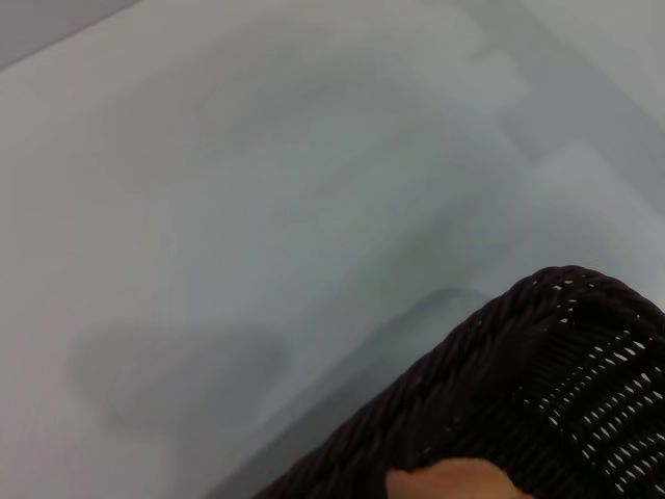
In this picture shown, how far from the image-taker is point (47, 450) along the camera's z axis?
345mm

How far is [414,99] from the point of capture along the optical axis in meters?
0.459

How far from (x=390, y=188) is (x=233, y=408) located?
175mm

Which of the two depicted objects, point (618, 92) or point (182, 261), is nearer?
point (182, 261)

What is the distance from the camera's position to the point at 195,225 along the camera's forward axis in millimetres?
408

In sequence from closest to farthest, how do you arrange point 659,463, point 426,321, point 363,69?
point 659,463, point 426,321, point 363,69

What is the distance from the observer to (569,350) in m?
0.331

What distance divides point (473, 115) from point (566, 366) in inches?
7.88

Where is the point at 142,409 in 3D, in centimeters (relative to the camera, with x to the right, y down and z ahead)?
(-10.3, 8.8, 35.8)

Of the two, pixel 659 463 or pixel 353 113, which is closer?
pixel 659 463

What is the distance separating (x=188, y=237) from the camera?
40.4cm

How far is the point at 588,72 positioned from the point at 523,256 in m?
0.171

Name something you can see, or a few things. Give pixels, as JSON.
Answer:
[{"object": "basket", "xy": [520, 344]}, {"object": "bread", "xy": [457, 483]}]

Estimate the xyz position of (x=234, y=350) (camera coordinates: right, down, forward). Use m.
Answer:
(-0.054, 0.058, 0.375)

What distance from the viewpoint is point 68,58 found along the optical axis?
1.513 feet

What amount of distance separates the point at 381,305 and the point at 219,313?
0.099m

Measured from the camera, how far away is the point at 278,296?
39.0cm

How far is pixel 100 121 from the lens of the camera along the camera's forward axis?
43.9cm
